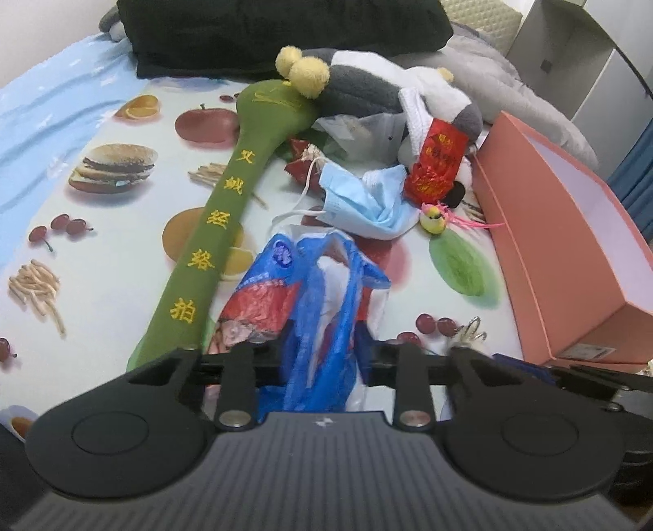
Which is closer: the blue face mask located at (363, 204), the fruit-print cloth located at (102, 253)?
the fruit-print cloth
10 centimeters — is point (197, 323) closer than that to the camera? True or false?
false
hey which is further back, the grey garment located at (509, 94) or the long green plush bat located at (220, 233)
the grey garment
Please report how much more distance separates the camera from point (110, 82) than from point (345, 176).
7.5 centimeters
